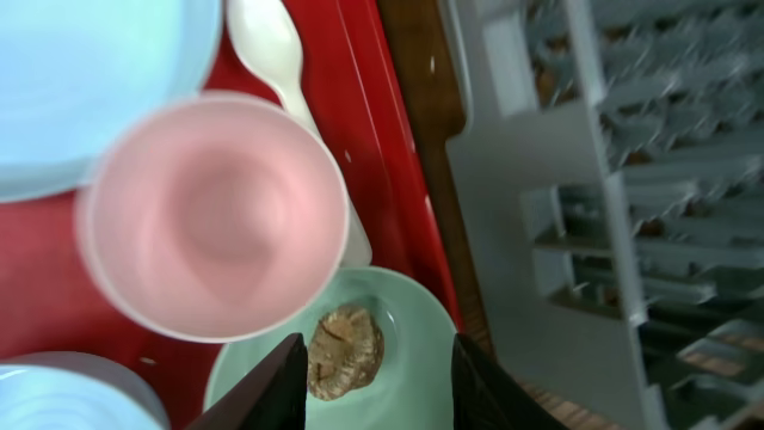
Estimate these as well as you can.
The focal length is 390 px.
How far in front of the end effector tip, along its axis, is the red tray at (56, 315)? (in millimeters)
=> 63 millimeters in the pointing direction.
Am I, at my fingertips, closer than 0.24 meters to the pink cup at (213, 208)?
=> Yes.
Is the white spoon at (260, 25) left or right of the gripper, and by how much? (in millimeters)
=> About 59 millimeters left, I think.
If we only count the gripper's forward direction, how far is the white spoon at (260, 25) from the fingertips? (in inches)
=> 5 inches from the fingertips.
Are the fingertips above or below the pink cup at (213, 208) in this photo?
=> The fingertips appear below the pink cup at (213, 208) in the photo.
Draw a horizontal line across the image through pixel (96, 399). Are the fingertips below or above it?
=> In the image, the fingertips are above pixel (96, 399).
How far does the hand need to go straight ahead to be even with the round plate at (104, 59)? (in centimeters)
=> 12 centimeters in the pointing direction.
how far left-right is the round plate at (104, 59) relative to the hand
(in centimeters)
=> Should be 13 centimeters left.
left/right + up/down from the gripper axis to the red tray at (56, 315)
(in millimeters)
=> Go 145 millimeters left and 43 millimeters down.
